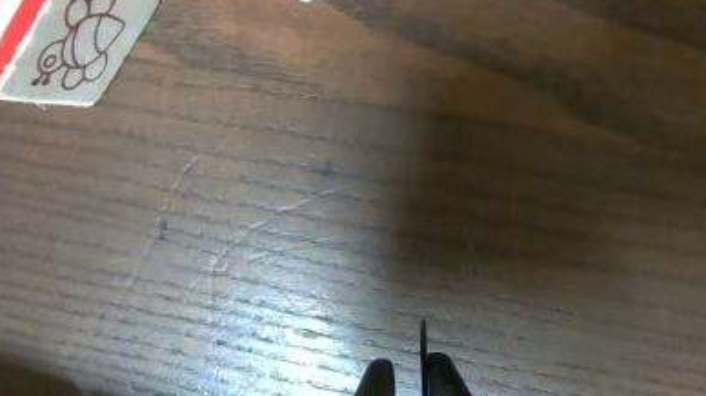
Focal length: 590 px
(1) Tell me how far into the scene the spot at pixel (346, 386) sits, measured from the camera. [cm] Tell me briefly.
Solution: 12.9cm or so.
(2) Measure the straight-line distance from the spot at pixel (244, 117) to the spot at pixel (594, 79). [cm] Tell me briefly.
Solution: Straight line: 7.2cm.
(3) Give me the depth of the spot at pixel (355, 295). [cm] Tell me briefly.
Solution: Maybe 12.6cm.
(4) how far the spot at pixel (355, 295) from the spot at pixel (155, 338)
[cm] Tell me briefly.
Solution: Roughly 4.6cm.
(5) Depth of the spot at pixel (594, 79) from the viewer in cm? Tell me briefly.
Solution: 11.4cm.
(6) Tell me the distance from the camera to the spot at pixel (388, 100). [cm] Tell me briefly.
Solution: Estimated at 12.1cm.
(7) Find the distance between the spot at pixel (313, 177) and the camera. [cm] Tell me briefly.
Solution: About 12.5cm from the camera.
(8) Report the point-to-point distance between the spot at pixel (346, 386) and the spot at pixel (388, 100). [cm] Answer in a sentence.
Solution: My estimate is 6.2cm.
